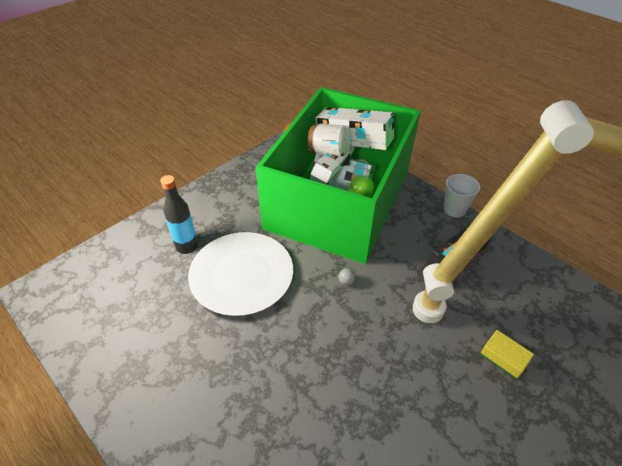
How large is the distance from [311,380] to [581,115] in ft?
2.281

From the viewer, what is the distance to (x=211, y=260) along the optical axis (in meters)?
1.177

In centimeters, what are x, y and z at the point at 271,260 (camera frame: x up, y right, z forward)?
(-7.1, -10.1, 118.1)

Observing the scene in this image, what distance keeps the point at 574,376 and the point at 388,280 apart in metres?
0.448

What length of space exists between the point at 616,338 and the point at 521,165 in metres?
0.569

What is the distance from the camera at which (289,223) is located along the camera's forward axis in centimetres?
119.6

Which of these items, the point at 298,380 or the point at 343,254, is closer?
the point at 298,380

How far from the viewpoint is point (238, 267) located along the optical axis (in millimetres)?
1169

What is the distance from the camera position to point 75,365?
0.993 m

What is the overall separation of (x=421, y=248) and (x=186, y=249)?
0.617 metres

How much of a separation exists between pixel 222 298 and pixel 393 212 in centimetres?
53.9

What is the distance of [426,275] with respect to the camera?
1007 millimetres

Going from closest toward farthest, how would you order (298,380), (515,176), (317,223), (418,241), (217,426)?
(515,176), (217,426), (298,380), (317,223), (418,241)

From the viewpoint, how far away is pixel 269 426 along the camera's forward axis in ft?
2.985

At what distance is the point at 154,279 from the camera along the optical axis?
114.8 cm

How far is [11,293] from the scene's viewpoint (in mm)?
1117

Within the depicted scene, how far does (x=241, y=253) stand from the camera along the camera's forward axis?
120.0cm

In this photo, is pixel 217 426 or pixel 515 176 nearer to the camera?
pixel 515 176

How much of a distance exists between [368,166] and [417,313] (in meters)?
0.432

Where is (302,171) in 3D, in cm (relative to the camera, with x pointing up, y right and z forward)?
(18.7, -2.7, 139.1)

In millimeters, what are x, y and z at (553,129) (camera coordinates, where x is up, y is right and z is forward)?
(157, 366, 695)

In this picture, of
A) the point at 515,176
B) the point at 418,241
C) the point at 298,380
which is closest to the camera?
the point at 515,176

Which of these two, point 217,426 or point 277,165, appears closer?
point 217,426
